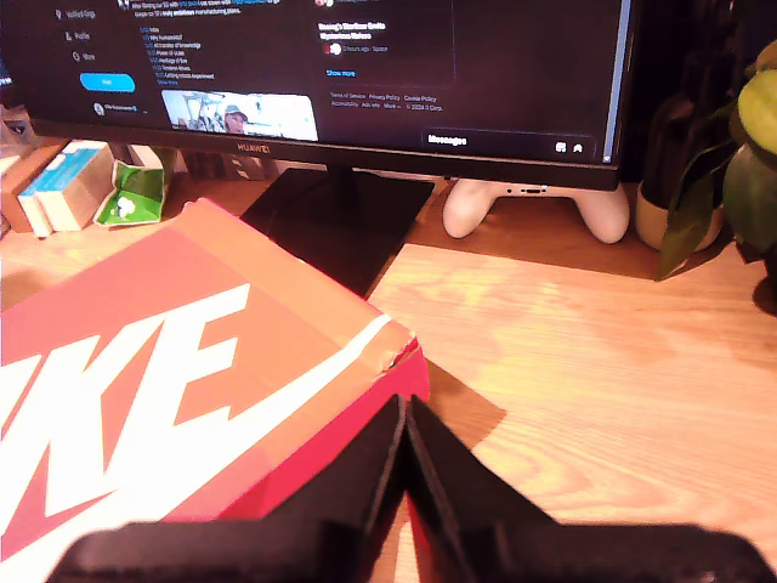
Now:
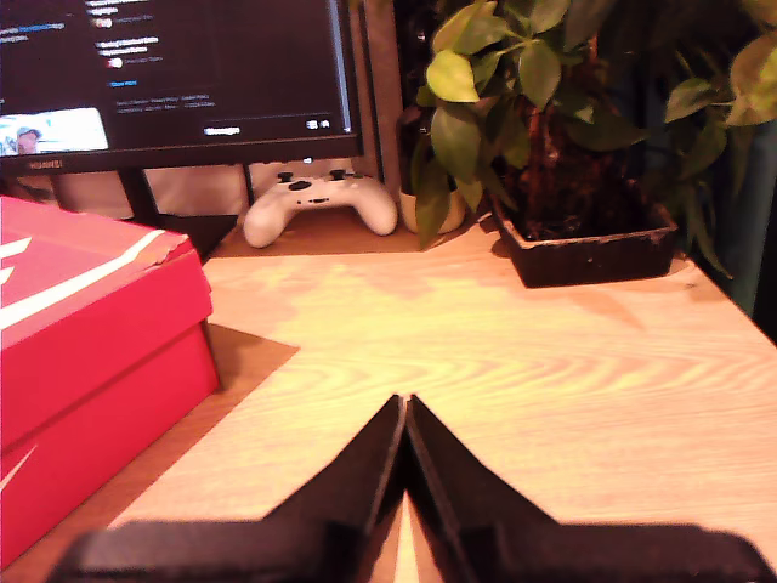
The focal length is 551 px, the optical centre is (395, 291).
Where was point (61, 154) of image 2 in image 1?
[268, 140]
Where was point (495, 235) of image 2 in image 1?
[759, 268]
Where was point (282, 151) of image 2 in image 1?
[515, 172]
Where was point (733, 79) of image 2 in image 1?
out of view
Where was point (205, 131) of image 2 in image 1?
[427, 138]
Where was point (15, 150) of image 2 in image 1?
[222, 127]
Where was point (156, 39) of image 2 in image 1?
[382, 26]
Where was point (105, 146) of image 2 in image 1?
[314, 138]
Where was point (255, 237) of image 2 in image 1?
[455, 227]
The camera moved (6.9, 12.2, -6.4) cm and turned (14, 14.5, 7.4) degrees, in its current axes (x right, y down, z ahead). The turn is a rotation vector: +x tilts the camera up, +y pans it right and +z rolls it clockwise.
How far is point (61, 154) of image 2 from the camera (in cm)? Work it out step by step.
In image 1: (268, 140)
Lens distortion: small
With the camera's turn undone = (268, 140) rotated by (-14, -14.5, -7.4) degrees = (104, 299)
Parallax in y = 299 - 154 = 145 px
Pixels from centre = 299 - 291 = 8 px
Depth = (focal length * move down - pixels from centre * move ahead) / parallax = (551 * 12.2 - 8 * (-6.4)) / 145 = (6722.2 - (-51.2)) / 145 = 6773.4 / 145 = 46.7 cm
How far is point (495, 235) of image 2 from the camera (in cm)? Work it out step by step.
In image 1: (759, 268)
Lens distortion: small
With the camera's turn undone = (759, 268) rotated by (-14, -14.5, -7.4) degrees = (590, 365)
Parallax in y = 365 - 235 = 130 px
Pixels from centre = 365 - 291 = 74 px
Depth = (focal length * move down - pixels from centre * move ahead) / parallax = (551 * 12.2 - 74 * (-6.4)) / 130 = (6722.2 - (-473.6)) / 130 = 7195.8 / 130 = 55.4 cm
